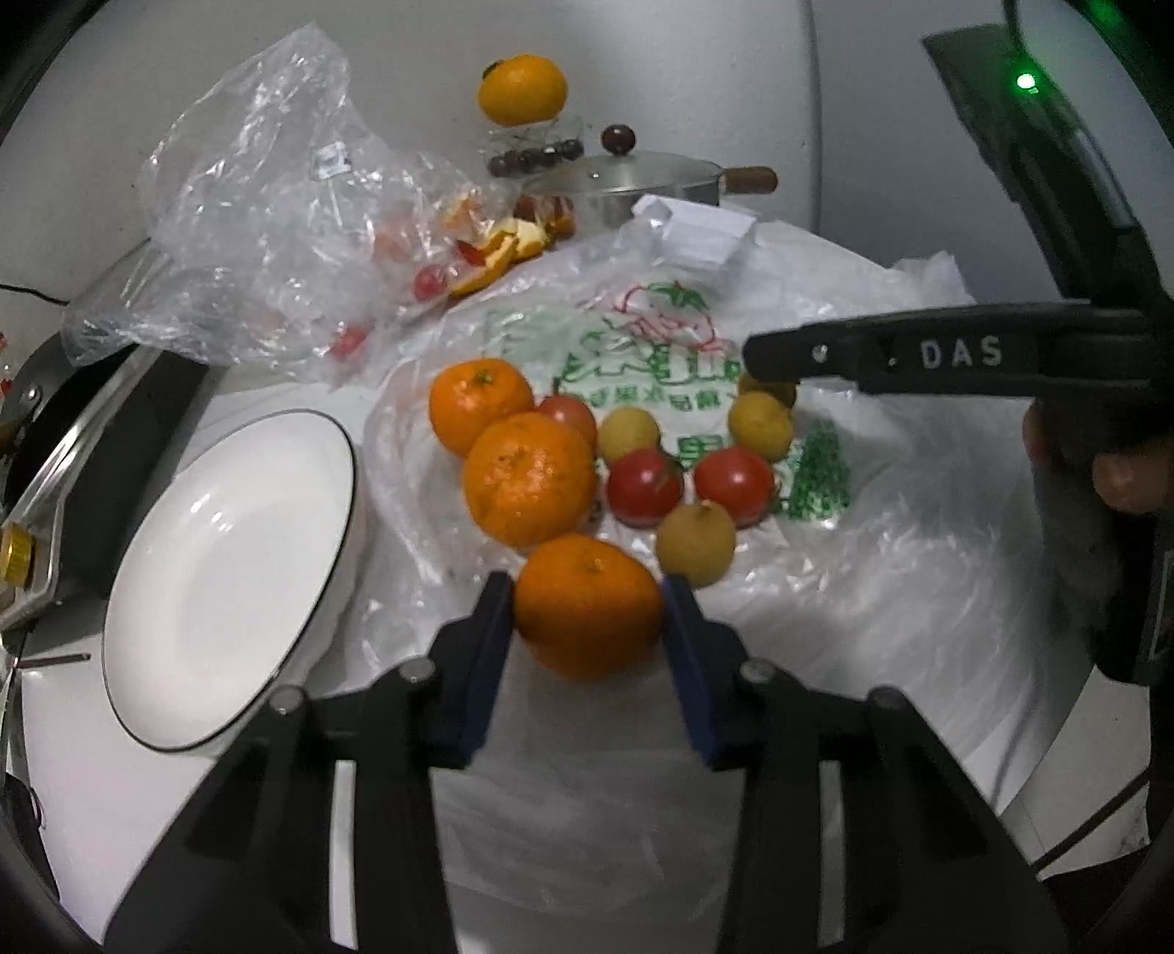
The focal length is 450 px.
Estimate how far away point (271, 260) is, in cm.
22.4
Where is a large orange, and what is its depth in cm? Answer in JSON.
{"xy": [585, 601], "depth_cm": 9.9}
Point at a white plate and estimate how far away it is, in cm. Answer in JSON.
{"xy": [230, 571], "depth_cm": 16.0}
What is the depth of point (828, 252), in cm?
31.1
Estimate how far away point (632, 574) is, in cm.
10.7
